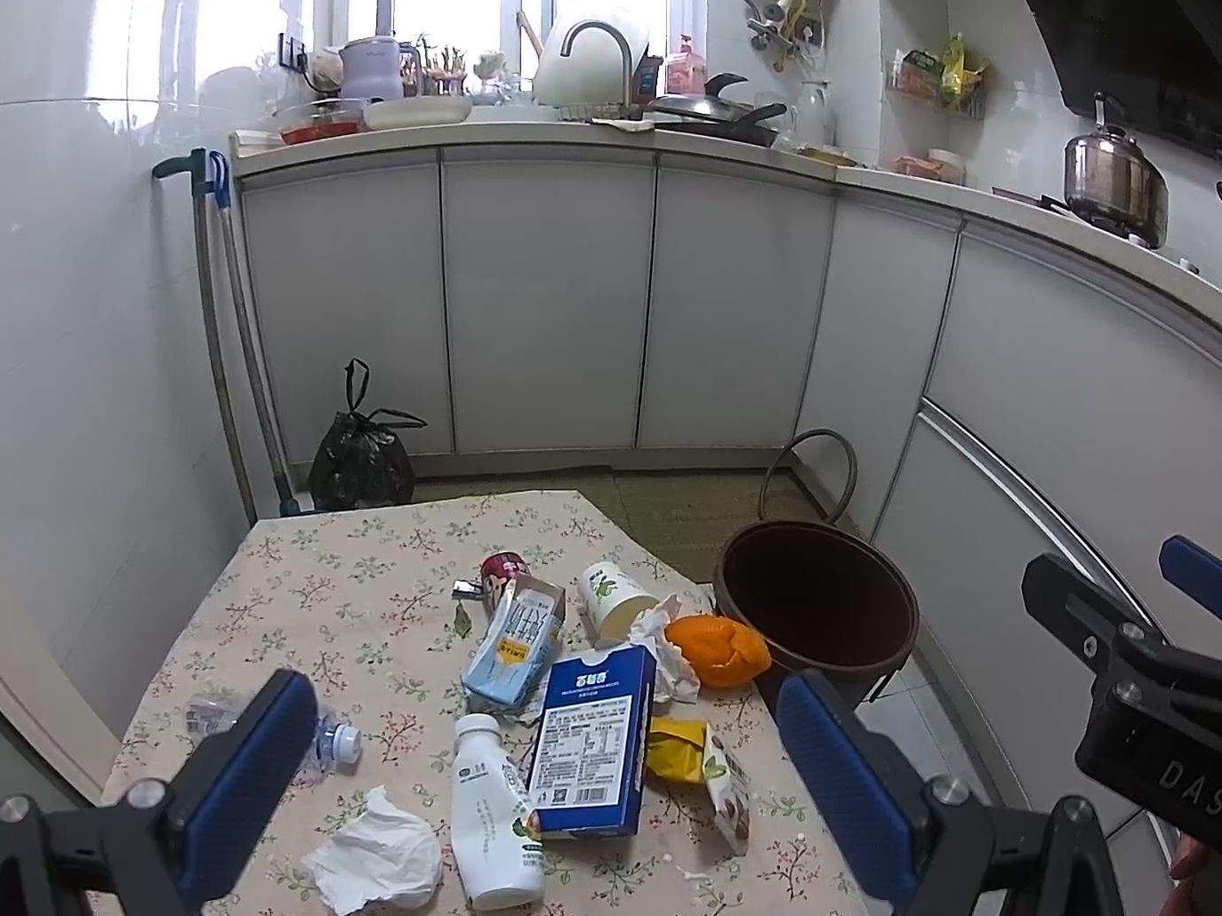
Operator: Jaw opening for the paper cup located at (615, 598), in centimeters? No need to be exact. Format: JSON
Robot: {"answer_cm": 6}
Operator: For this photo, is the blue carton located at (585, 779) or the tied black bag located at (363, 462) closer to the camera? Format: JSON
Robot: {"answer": "blue carton"}
